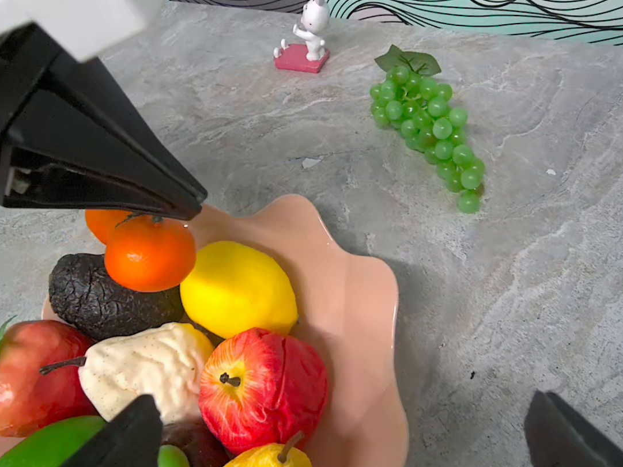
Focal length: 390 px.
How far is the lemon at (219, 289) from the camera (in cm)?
26.0
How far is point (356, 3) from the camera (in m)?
0.648
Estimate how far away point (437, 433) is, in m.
0.253
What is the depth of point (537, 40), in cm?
54.2
